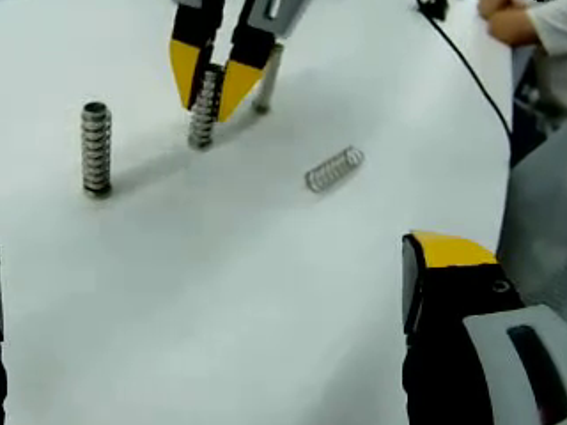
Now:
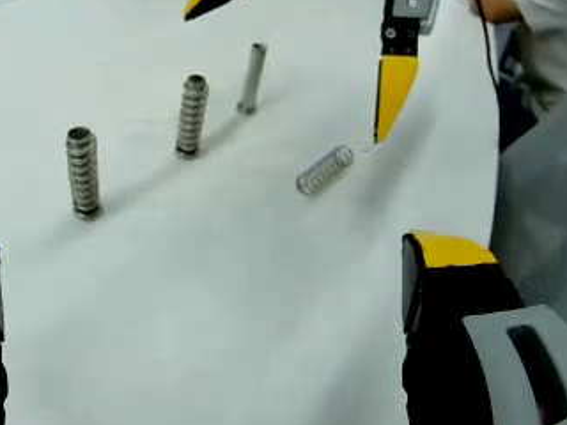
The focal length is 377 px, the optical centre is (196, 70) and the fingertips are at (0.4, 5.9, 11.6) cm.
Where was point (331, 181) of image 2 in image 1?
[340, 180]
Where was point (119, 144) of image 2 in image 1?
[132, 134]
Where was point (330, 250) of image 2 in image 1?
[337, 250]
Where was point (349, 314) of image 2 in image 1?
[353, 314]
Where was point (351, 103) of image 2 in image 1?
[363, 107]
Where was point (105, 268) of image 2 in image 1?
[111, 251]
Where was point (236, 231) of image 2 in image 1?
[244, 222]
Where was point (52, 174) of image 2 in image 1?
[64, 157]
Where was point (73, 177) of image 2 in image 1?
[86, 153]
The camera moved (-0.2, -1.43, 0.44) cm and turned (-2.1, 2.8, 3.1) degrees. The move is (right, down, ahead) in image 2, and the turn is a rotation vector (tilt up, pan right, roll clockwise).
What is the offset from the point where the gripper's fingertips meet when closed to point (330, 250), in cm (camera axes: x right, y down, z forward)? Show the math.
Same point in image 1: (337, 250)
Lens distortion: too large to triangulate
Estimated depth ≈ 19.1 cm
Right of the camera ≈ 7.8 cm
Down from the camera ≈ 10.4 cm
From the fingertips = (right, down, depth) - fingertips = (7.8, 10.4, 19.1) - (0.4, 5.9, 11.6) = (7.4, 4.5, 7.5) cm
Is that point where the fingertips would close? no
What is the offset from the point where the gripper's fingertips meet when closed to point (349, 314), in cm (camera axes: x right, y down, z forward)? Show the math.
Same point in image 1: (353, 314)
Lens distortion: too large to triangulate
Estimated depth ≈ 15.3 cm
Right of the camera ≈ 7.9 cm
Down from the camera ≈ 12.6 cm
From the fingertips = (right, down, depth) - fingertips = (7.9, 12.6, 15.3) - (0.4, 5.9, 11.6) = (7.5, 6.7, 3.7) cm
Is that point where the fingertips would close? no
